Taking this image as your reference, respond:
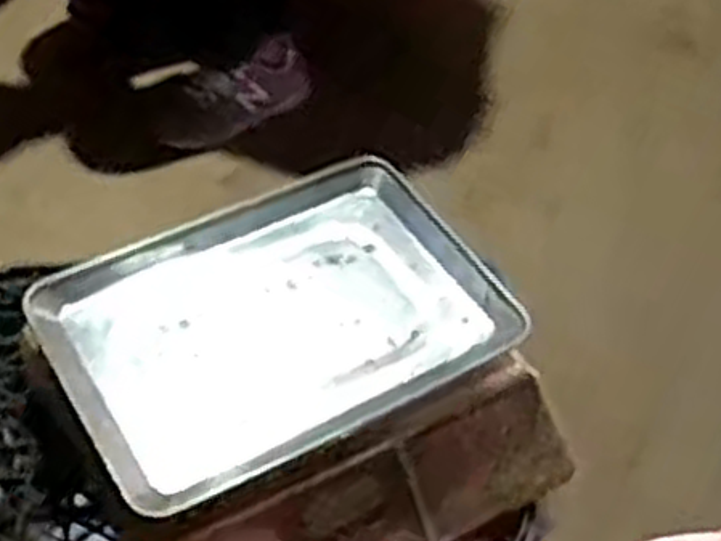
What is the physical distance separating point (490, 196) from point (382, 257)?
598mm

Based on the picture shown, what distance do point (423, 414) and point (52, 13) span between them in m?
1.16

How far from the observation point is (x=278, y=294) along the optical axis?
0.90 meters

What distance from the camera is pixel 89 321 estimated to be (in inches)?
34.19

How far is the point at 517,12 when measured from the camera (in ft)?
5.75

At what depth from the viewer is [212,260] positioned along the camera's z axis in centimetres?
92.8

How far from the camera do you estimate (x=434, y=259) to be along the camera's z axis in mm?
910

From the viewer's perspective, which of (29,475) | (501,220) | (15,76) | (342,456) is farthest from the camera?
(15,76)

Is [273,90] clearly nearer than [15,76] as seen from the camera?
Yes

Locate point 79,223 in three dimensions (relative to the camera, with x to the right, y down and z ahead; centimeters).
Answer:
(-35.6, -5.9, 146.8)

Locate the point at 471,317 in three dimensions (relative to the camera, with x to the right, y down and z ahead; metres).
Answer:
(0.085, 0.036, 0.882)

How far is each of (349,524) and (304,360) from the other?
0.408 ft

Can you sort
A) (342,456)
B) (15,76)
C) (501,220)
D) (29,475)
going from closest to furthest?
1. (342,456)
2. (29,475)
3. (501,220)
4. (15,76)

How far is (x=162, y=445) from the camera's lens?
79.7cm

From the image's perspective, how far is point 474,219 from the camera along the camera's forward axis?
4.928 feet

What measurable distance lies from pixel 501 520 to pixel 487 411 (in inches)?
3.94

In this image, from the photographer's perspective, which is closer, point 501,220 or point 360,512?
point 360,512

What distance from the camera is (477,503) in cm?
87.8

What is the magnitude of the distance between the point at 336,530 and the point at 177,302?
215 mm

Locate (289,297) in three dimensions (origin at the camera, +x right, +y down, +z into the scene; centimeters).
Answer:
(-5.5, 2.1, 90.1)

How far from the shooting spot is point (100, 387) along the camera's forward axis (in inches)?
32.68

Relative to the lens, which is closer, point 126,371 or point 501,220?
point 126,371

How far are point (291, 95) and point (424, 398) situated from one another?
0.81 meters
